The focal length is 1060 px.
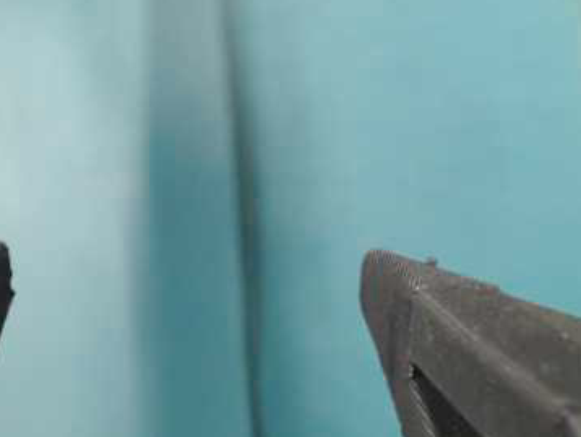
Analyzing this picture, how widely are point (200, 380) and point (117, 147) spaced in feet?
0.419

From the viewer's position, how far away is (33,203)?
486 mm

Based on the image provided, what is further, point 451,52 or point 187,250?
point 451,52

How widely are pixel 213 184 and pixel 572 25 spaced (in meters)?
0.239

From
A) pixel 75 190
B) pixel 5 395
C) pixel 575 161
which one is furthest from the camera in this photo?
pixel 575 161

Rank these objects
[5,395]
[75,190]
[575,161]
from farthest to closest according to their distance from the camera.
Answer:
[575,161] → [75,190] → [5,395]

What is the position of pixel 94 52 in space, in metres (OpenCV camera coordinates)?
(-0.101, -0.085, 0.539)

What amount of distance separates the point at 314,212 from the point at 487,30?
6.46 inches

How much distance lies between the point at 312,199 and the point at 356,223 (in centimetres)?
2.4

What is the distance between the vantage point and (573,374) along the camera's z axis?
0.320 feet

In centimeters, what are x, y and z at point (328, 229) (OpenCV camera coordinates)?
(1.8, 0.6, 51.2)

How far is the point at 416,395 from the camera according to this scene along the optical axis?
0.137m

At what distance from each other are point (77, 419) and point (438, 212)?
20.7 centimetres

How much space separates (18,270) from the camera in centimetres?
46.7

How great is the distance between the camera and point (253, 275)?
0.490 metres

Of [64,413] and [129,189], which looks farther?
[129,189]

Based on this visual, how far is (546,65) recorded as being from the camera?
1.949 feet

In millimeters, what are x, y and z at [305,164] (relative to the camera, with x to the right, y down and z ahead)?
(8, -27, 529)

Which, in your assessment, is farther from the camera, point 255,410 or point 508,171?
point 508,171

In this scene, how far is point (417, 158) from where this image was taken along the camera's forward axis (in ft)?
1.786

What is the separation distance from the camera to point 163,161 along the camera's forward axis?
1.683ft

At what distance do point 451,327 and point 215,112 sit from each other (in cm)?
42.6

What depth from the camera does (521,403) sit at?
9.6 centimetres
